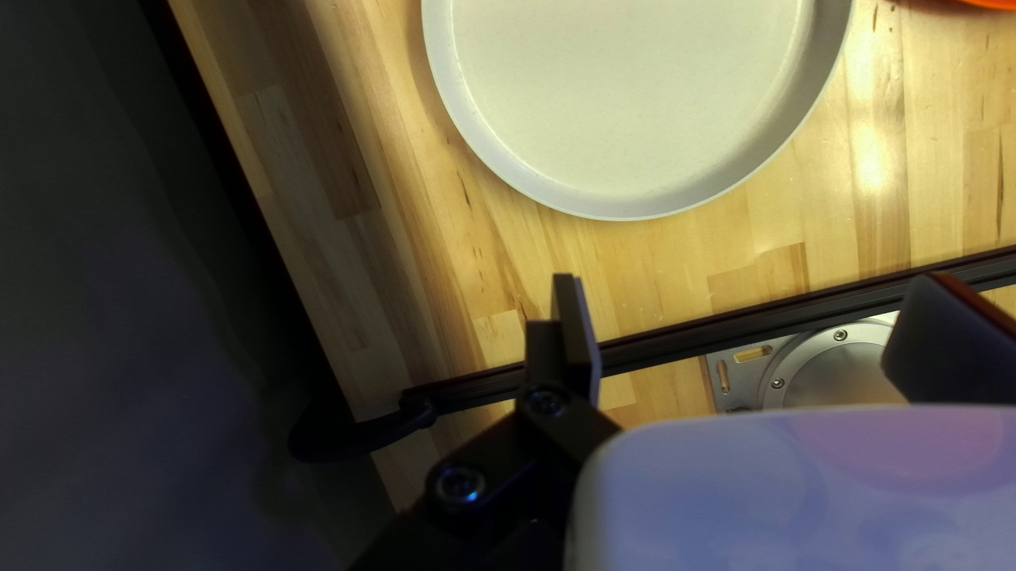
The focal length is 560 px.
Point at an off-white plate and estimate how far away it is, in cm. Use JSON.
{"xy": [626, 102], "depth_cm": 36.1}
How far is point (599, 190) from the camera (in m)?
0.381
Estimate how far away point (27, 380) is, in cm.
31.4
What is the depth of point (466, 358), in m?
0.437
